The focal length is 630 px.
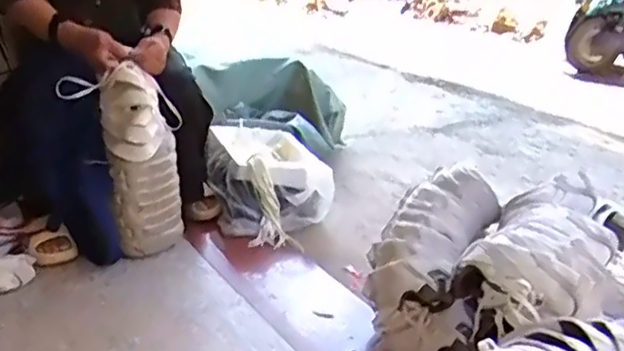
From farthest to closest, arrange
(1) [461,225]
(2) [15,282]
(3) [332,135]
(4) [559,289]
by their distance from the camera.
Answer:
(3) [332,135] > (2) [15,282] > (1) [461,225] > (4) [559,289]

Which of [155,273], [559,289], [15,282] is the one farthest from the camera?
[155,273]

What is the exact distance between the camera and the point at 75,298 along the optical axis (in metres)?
1.379

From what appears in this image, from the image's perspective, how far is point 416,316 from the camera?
1091 millimetres

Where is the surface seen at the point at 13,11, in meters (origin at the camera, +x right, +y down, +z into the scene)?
(-0.683, -0.375, 1.433)

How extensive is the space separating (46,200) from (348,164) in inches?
45.07

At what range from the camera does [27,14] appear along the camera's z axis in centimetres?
141.8

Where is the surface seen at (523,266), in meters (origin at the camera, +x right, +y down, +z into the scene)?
(0.340, 0.147, 1.009)

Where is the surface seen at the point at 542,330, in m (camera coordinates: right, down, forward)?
(0.342, 0.230, 0.929)

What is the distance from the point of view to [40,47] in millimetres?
1381

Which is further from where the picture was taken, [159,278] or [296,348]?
[159,278]

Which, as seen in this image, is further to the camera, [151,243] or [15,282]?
[151,243]

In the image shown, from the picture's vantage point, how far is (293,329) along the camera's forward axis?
1.321 meters

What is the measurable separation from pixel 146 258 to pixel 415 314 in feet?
2.409

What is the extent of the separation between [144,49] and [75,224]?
439mm

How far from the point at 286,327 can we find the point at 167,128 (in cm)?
53.6

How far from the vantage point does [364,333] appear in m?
1.287

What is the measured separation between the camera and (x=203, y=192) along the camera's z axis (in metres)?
1.735

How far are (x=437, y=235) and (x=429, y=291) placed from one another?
122mm

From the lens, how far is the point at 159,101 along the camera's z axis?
1.451 m

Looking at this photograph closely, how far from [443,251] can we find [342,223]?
0.679 metres

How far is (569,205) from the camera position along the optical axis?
3.917ft

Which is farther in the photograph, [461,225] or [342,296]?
[342,296]
